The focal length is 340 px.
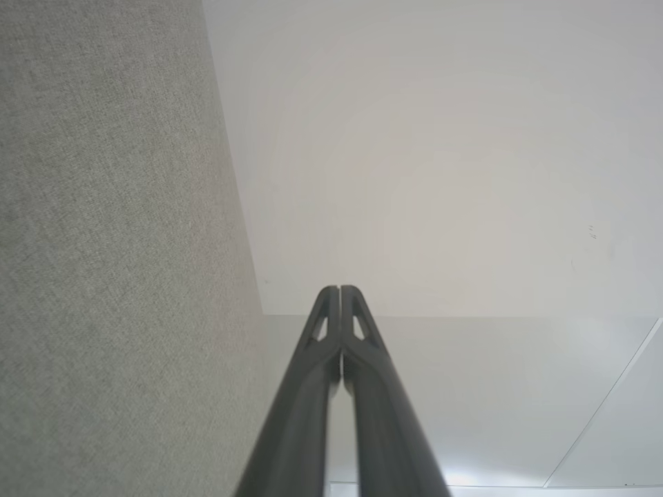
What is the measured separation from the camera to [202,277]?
28.9cm

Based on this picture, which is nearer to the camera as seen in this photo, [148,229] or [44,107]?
[44,107]

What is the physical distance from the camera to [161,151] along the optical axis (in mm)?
227

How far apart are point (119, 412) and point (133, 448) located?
3.1 centimetres

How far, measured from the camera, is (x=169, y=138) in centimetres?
23.7

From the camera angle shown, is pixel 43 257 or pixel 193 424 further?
pixel 193 424

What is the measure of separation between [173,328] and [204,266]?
64 mm

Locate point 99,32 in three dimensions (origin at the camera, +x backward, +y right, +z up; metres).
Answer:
(-0.169, -0.121, 0.112)

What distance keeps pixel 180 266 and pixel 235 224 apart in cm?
13.9

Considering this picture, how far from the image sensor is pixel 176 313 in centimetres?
24.9

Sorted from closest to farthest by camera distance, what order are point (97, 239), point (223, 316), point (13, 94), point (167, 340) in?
point (13, 94), point (97, 239), point (167, 340), point (223, 316)

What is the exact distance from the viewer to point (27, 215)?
0.136 meters

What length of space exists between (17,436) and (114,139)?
14.4 centimetres

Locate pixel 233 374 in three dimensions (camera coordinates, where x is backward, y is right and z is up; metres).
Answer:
(-0.375, -0.107, -0.136)

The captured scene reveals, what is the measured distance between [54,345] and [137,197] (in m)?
0.090

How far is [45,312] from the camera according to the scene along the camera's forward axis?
0.481ft

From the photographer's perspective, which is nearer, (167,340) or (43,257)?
(43,257)

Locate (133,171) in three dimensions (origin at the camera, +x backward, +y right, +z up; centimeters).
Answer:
(-19.9, -11.6, 4.6)

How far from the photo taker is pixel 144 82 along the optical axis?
8.16 inches

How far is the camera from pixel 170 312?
0.242 metres

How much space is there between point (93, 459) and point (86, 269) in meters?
0.101

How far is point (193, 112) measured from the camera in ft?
0.894

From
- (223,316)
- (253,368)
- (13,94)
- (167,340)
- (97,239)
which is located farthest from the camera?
(253,368)
